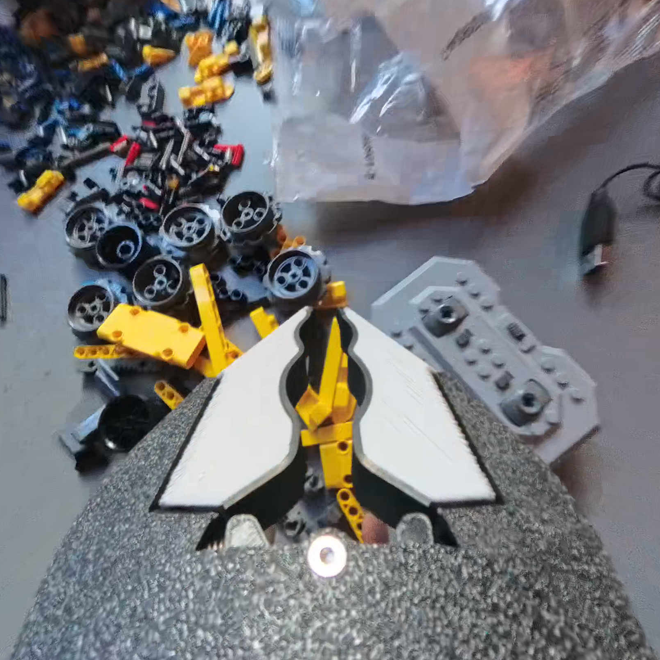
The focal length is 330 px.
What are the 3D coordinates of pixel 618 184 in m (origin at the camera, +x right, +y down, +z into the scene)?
(0.168, -0.084, 0.197)

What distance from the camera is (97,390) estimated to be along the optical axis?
0.197 metres

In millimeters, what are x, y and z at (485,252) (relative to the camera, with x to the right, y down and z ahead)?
(90, -44, 195)

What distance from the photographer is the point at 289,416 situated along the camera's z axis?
3.19 inches

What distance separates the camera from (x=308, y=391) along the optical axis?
0.171 metres

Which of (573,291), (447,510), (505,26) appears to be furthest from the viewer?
(573,291)

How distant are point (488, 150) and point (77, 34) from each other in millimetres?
325

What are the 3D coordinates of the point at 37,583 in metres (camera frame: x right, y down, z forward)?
(-0.158, 0.137, 0.171)

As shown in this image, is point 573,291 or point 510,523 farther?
point 573,291

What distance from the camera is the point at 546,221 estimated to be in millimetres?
196

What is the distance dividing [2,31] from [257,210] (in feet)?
0.966

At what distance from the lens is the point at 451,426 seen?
79mm

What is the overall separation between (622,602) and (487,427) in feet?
0.117

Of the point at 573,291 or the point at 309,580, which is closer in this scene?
the point at 309,580

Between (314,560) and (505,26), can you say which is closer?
(314,560)

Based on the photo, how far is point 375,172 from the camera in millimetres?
191

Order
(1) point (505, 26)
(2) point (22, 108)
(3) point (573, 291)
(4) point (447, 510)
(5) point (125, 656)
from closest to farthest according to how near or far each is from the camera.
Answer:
(5) point (125, 656)
(4) point (447, 510)
(1) point (505, 26)
(3) point (573, 291)
(2) point (22, 108)

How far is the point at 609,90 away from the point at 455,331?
0.203m

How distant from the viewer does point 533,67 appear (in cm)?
17.4

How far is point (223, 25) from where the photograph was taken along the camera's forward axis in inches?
10.53

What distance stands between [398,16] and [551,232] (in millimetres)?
140

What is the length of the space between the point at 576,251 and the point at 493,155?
7.2 cm

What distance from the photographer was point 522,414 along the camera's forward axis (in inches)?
5.20
